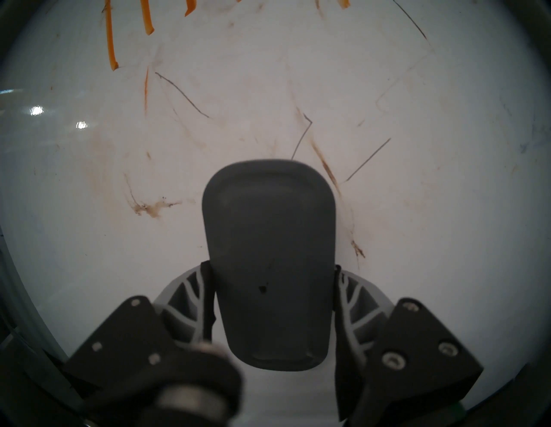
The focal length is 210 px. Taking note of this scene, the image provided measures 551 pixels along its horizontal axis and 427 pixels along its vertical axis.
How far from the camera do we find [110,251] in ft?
0.44

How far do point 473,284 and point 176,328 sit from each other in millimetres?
166

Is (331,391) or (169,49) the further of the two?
(331,391)

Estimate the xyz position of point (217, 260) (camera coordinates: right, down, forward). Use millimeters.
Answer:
(-27, 25, 101)

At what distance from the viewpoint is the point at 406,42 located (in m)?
0.08

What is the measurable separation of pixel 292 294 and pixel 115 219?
0.12 m

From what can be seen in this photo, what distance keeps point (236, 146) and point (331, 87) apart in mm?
52

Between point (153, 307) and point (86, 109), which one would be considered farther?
point (86, 109)

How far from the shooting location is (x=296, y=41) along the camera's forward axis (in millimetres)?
85

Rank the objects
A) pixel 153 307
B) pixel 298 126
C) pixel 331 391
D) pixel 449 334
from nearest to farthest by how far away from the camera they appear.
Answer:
pixel 449 334
pixel 153 307
pixel 298 126
pixel 331 391

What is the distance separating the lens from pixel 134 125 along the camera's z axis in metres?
0.11

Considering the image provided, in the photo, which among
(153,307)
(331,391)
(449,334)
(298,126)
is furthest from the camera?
(331,391)

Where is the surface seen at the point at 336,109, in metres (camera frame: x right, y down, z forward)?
(0.029, -0.045, 0.092)

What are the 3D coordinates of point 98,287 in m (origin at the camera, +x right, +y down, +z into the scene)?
(-0.143, 0.064, 0.150)

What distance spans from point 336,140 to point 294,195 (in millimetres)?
35

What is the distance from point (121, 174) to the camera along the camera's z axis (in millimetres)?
116

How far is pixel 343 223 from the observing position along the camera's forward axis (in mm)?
107

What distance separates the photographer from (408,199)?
99 mm

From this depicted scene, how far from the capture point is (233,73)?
0.09 meters

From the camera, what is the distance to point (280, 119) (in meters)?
0.10

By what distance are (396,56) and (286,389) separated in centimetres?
23.9

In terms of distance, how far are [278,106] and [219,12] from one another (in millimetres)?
54

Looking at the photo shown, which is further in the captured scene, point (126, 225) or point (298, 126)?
point (126, 225)
